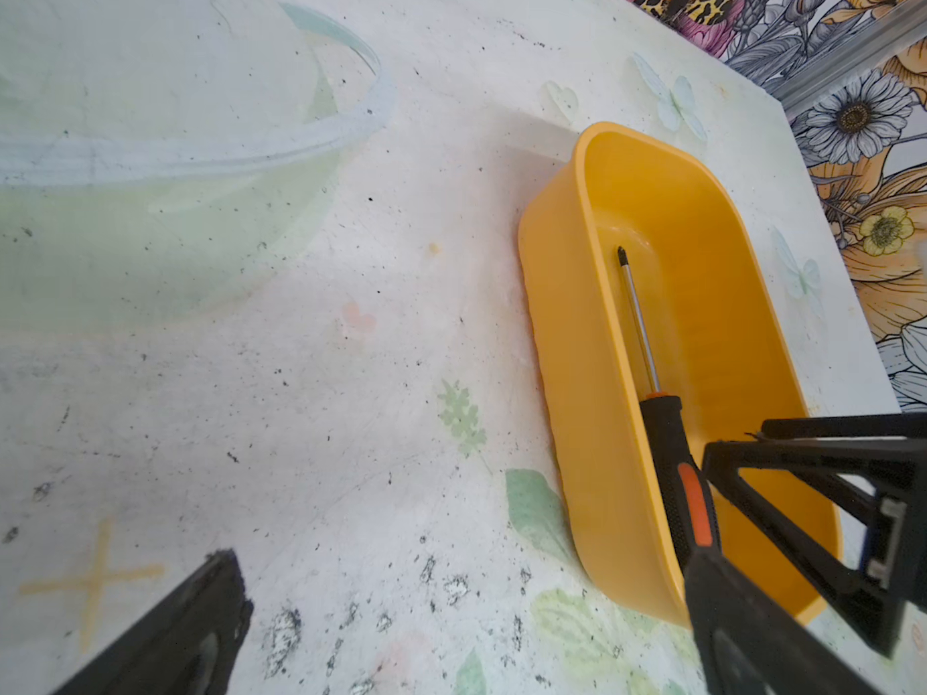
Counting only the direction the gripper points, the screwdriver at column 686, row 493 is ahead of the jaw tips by 12.2 centimeters.
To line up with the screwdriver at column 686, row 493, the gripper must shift right.
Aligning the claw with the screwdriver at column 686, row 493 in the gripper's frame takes 11.9 centimeters right and 10.4 centimeters down.
